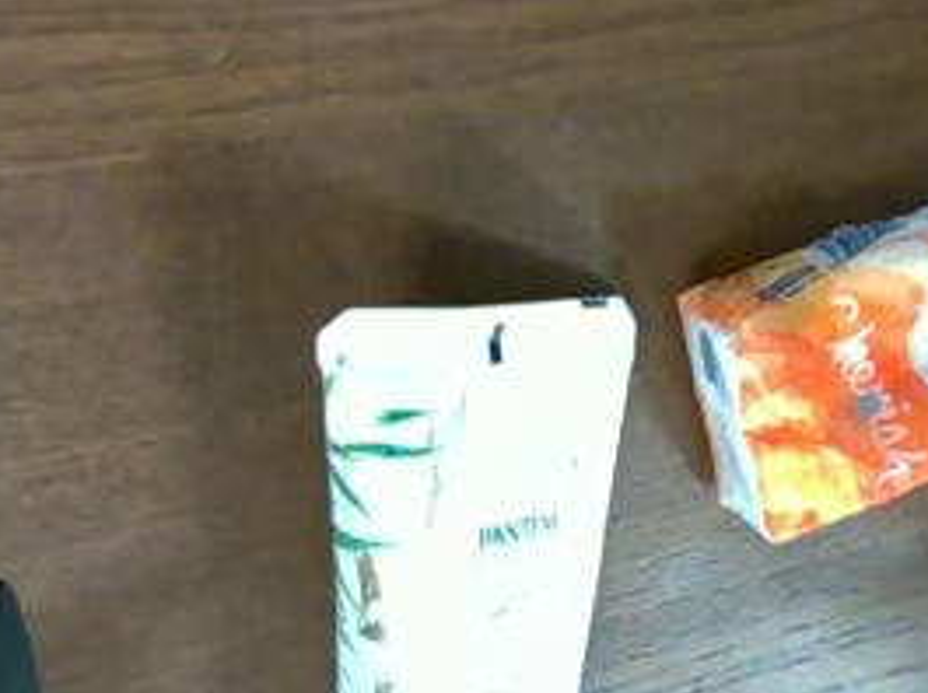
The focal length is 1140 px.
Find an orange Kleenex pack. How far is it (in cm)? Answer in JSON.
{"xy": [863, 355], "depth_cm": 23.5}
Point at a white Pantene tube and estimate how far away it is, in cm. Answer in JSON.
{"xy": [474, 393], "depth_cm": 20.7}
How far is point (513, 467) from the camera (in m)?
0.208
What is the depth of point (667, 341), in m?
0.249
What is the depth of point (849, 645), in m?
0.279
